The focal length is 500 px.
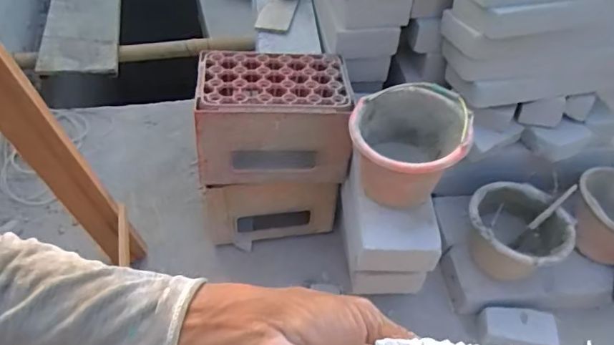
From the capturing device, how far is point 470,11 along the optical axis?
1469 millimetres

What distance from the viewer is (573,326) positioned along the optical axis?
1.601 meters

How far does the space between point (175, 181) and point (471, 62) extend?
1174mm

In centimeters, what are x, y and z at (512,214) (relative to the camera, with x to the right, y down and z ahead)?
(63.8, 13.0, 156.7)

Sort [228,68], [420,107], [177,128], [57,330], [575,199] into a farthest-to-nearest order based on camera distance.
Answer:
[177,128] → [575,199] → [228,68] → [420,107] → [57,330]

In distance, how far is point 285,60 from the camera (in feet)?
5.009

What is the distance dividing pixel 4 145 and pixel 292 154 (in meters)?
1.163

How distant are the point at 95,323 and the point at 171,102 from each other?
200.7cm

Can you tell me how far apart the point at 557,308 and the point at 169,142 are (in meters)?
1.578

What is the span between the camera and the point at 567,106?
1.634m

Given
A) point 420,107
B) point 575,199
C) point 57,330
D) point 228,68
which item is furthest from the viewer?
point 575,199

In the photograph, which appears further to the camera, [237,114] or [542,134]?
[542,134]

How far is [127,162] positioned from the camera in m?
2.066

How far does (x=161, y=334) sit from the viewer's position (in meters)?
0.311

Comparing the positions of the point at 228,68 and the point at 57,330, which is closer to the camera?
the point at 57,330

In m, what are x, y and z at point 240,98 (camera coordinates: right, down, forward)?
(-0.180, -0.201, 1.369)

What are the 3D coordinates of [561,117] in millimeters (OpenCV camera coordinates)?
(836, -180, 1655)

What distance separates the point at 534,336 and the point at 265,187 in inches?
36.31

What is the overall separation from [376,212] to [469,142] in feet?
1.048

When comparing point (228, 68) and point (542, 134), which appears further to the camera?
point (542, 134)

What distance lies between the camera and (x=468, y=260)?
5.424 ft

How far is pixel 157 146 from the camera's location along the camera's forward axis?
2119 millimetres

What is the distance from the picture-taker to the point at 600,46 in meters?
1.497
